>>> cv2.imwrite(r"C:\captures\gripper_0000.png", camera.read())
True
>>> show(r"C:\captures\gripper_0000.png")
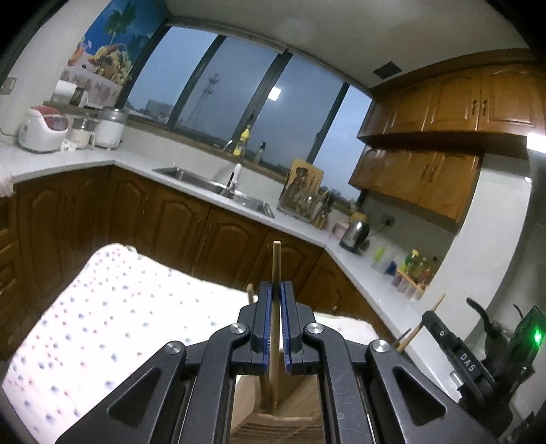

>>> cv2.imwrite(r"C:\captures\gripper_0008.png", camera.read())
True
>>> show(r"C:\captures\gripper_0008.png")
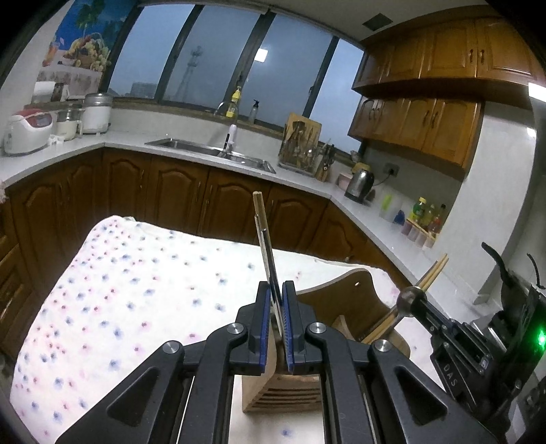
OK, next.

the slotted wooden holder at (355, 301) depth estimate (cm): 21
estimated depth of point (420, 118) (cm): 95
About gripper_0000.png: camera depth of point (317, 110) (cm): 159
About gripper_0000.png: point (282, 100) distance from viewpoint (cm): 154
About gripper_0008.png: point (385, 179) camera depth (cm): 154
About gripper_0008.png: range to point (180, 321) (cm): 29
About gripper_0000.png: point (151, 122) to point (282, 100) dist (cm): 113
